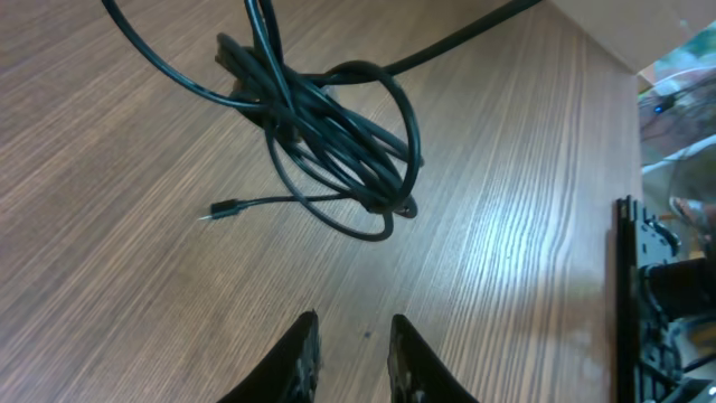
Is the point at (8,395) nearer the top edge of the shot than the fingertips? No
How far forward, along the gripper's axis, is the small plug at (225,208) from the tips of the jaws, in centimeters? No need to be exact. Approx. 19 cm
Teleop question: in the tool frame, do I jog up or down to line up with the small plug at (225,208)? Down
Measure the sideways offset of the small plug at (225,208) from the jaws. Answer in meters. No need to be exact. Left 0.11 m
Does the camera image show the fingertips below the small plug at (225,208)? Yes
